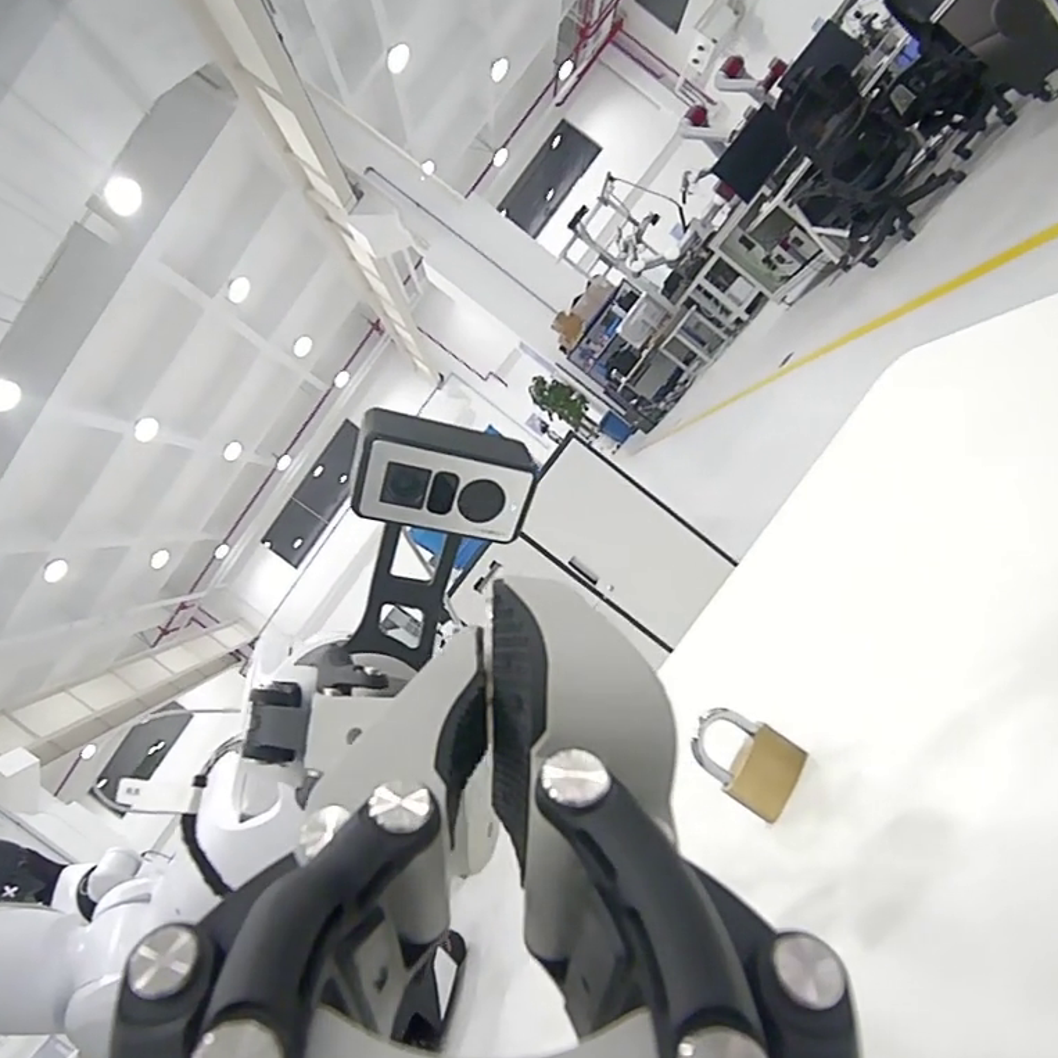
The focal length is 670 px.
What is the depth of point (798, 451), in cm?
296.4
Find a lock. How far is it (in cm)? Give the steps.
Position in the image: (756, 766)
Opposite edges: (724, 791), (768, 725)
Span in the image = √((768 − 724)² + (791 − 725)²) = 79 px
Actual span ≈ 4.3 cm
Distance from the camera = focal length × actual span / span in the image = 670 × 4.3 / 79 = 36.5 cm
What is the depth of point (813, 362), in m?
3.669
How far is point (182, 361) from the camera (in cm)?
476.2
